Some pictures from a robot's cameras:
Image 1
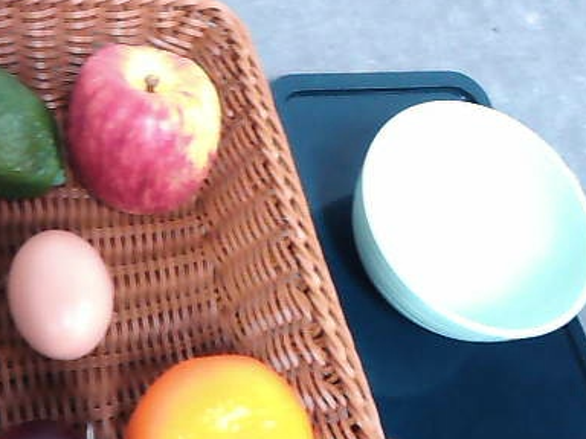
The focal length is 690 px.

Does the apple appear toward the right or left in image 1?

Left.

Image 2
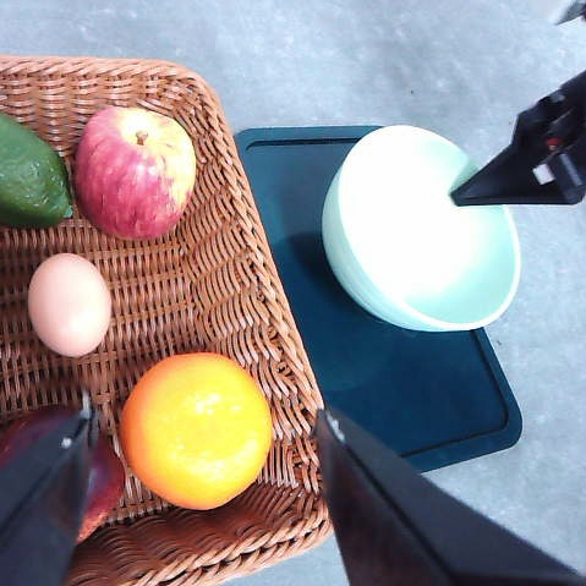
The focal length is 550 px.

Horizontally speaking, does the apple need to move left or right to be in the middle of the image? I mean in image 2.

Right.

